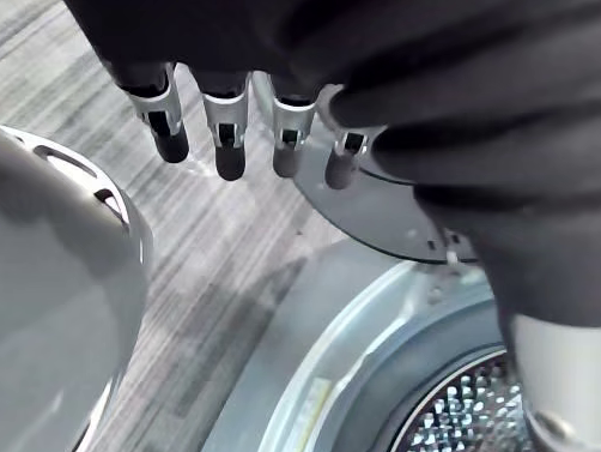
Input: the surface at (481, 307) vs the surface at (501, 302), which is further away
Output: surface at (481, 307)
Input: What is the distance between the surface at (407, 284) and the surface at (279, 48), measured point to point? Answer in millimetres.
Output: 348
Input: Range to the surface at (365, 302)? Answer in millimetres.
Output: 410
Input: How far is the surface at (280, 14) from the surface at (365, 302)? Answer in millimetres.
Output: 377
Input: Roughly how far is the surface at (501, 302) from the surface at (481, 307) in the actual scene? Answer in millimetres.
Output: 286
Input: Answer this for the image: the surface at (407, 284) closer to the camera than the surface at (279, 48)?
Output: No
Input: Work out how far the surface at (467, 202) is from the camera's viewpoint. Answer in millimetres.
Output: 63
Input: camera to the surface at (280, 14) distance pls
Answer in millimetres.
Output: 61
